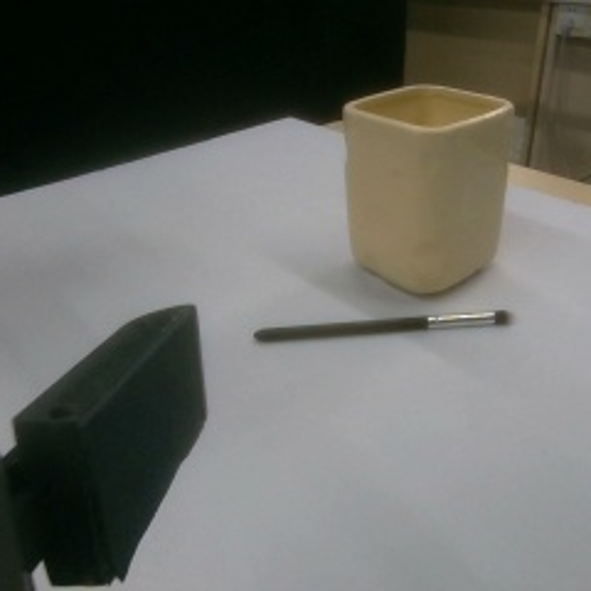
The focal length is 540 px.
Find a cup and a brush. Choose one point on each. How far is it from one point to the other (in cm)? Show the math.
Cup: pixel (422, 185), depth ~ 29.9 cm
Brush: pixel (377, 326), depth ~ 32.2 cm
Offset in the image plane ~ 8.3 cm
Depth offset = 32.2 - 29.9 = 2.3 cm
Total distance = sqrt(offset in the image plane**2 + depth offset**2) = sqrt(8.3**2 + 2.3**2) = 8.6 cm
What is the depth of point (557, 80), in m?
1.615
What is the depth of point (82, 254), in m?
0.402
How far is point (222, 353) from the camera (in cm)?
30.6
